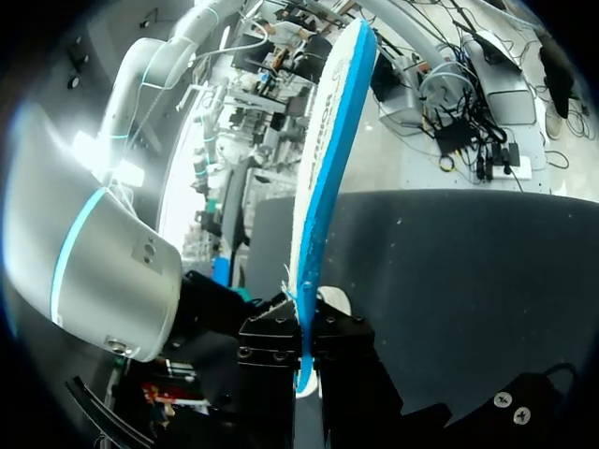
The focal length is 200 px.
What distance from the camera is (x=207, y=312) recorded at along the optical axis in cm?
12.8

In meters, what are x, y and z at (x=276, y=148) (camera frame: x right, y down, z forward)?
(-0.496, -1.409, 3.130)

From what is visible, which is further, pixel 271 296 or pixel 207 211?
pixel 207 211

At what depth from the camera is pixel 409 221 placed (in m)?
0.201

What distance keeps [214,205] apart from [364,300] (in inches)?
203.39

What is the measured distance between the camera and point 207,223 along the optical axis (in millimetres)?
4680

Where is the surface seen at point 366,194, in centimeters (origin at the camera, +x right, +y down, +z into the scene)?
(8.7, -5.3, 27.2)

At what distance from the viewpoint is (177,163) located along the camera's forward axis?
13.632ft

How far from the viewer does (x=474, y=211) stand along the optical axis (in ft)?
0.437

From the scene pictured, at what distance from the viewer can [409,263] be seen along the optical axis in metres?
0.193

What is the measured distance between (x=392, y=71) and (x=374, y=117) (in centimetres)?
55.3

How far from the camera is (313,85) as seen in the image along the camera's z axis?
1.713 metres

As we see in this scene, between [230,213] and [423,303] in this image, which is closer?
[423,303]

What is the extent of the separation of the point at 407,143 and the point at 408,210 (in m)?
0.958

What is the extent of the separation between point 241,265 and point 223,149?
3.944m

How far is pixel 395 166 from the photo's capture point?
1008 mm

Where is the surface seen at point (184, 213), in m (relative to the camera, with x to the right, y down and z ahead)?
(-3.172, -0.458, 4.484)

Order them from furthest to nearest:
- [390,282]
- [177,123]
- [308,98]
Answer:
1. [177,123]
2. [308,98]
3. [390,282]

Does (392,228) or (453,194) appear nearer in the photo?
(453,194)

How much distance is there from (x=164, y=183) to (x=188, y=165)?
83.1cm

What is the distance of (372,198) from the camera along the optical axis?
0.853 ft

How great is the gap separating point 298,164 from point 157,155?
3.957m

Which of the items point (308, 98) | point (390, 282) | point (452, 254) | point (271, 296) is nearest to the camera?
point (452, 254)
